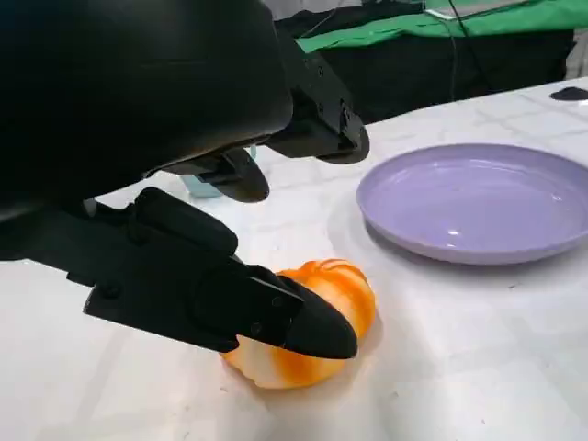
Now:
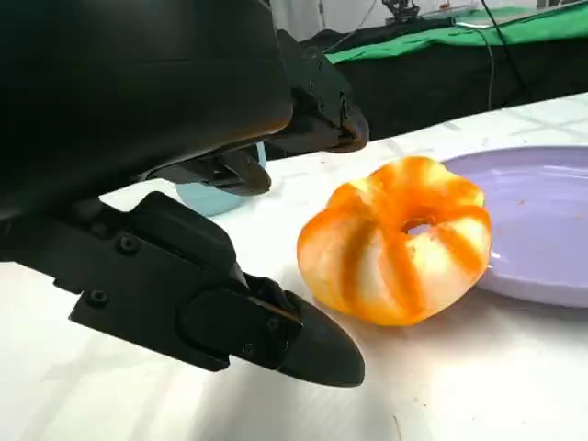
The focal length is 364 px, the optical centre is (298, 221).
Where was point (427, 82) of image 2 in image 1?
[397, 69]
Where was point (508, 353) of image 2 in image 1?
[428, 294]
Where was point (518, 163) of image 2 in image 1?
[458, 157]
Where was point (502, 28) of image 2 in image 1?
[464, 21]
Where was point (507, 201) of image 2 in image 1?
[445, 188]
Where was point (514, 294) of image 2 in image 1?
[435, 257]
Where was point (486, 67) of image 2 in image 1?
[449, 57]
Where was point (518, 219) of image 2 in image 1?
[451, 203]
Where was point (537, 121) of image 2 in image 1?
[484, 115]
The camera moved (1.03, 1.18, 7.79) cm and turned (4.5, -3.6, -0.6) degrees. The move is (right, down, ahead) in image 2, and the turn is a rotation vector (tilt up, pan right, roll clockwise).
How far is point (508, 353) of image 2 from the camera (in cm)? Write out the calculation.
Match in image 1: (428, 294)
Lens distortion: small
Corrected for the turn = (428, 294) rotated by (-4.5, 3.6, 0.6) degrees = (456, 328)
Shift in x = 456 − 508 = -52 px
Pixels from centre = 456 − 298 = 158 px
Depth = (focal length × move right − pixels from centre × move ahead) / shift = (364 × 1.03 − 158 × 7.79) / (-52) = (374.92 − 1230.82) / (-52) = -855.9 / (-52) = 16.5 cm
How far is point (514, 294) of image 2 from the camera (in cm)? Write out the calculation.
Match in image 1: (435, 257)
Lens distortion: small
Corrected for the turn = (435, 257) rotated by (-4.5, 3.6, 0.6) degrees = (463, 289)
Shift in x = 463 − 514 = -51 px
Pixels from centre = 463 − 298 = 165 px
Depth = (focal length × move right − pixels from centre × move ahead) / shift = (364 × 1.03 − 165 × 7.79) / (-51) = (374.92 − 1285.35) / (-51) = -910.43 / (-51) = 17.9 cm
